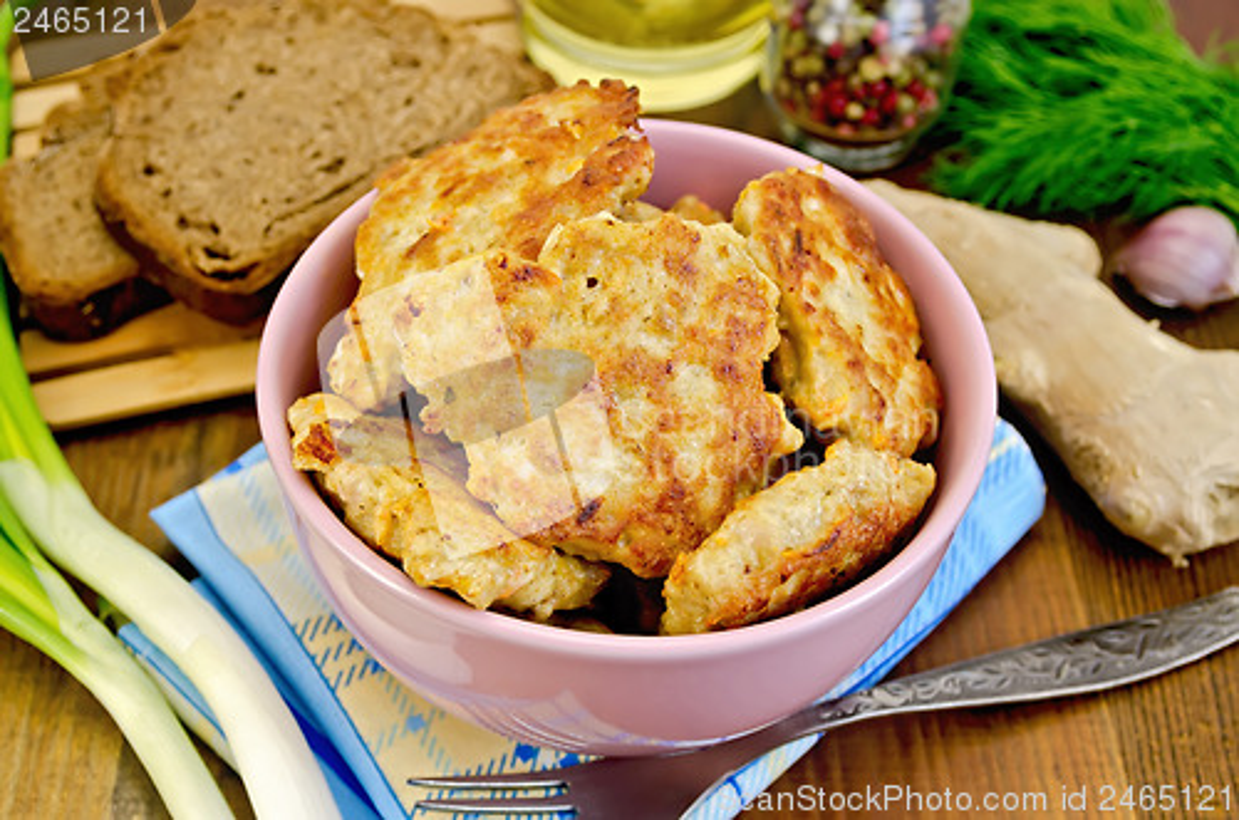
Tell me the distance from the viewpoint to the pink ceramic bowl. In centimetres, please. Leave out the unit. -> 38.4
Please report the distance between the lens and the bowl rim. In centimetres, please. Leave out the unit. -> 38.0
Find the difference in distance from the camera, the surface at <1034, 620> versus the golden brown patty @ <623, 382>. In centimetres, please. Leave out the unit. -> 9.8
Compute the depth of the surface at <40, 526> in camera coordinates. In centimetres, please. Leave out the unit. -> 49.0
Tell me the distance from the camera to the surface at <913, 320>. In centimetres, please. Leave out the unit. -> 45.0
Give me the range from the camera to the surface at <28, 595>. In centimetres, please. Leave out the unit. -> 46.9
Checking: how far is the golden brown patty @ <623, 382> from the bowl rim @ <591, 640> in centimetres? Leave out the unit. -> 5.7
